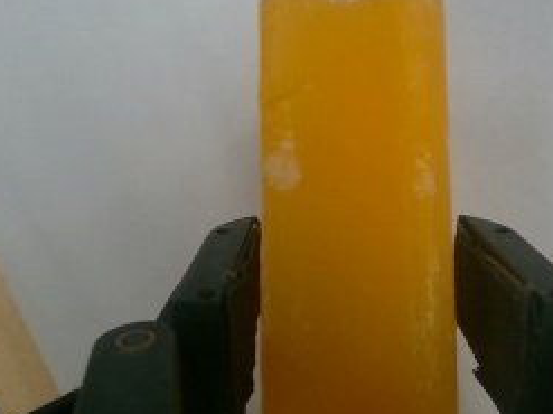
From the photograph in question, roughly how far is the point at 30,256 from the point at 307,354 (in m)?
0.105

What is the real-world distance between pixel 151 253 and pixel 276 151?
0.077 metres

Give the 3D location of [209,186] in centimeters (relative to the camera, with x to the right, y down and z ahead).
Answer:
(-1.9, -0.6, 14.2)

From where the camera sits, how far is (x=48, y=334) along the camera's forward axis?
0.144 m

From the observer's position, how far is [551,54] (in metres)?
0.131

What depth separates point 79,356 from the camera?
14.2 centimetres

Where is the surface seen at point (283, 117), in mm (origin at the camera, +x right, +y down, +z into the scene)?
(1, -14, 77)

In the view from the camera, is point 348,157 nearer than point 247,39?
Yes

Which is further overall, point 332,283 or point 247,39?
point 247,39

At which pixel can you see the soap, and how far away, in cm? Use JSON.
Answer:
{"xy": [359, 238], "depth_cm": 7.4}

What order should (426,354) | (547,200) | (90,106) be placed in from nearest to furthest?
1. (426,354)
2. (547,200)
3. (90,106)

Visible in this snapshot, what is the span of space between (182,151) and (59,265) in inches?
1.92

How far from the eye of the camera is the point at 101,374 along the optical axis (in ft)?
0.204

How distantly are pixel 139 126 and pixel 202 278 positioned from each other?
0.263 ft

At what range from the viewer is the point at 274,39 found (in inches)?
3.10

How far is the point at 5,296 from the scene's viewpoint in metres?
0.159

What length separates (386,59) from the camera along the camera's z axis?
2.94 inches

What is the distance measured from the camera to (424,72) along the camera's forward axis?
74 millimetres
